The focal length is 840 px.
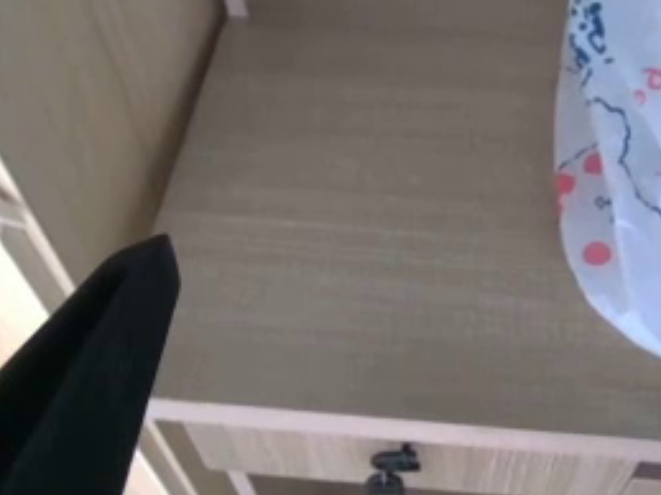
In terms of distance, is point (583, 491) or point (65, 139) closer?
point (65, 139)

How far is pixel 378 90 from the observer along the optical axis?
0.585 metres

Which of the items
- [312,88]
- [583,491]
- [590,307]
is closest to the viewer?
[590,307]

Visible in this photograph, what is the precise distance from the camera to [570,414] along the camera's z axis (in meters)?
0.432

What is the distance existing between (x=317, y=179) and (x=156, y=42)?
132 mm

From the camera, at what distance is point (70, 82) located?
456mm

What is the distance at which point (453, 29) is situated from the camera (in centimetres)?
61.7

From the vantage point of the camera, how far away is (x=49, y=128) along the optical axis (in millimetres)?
440

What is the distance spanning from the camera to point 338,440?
0.494m

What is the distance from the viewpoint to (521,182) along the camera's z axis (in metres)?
0.528

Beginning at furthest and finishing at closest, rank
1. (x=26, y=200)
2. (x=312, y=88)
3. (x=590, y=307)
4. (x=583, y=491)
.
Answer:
(x=312, y=88)
(x=583, y=491)
(x=590, y=307)
(x=26, y=200)

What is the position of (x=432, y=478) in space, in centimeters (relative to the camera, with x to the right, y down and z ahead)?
(6.5, 14.9, 53.7)

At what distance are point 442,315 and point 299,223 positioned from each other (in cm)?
10.7

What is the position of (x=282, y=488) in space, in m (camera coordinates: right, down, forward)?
(-0.042, 0.212, 0.746)

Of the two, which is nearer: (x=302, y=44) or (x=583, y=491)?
(x=583, y=491)

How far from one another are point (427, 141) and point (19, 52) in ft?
0.824

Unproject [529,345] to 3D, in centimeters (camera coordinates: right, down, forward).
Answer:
(10.9, 5.4, 45.8)

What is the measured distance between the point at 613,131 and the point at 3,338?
366mm

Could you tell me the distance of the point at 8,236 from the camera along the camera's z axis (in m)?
0.430

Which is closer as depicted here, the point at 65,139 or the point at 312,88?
the point at 65,139

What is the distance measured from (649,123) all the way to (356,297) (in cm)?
18.5

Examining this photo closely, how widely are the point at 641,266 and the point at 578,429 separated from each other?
0.091m

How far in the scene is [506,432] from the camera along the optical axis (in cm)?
43.1
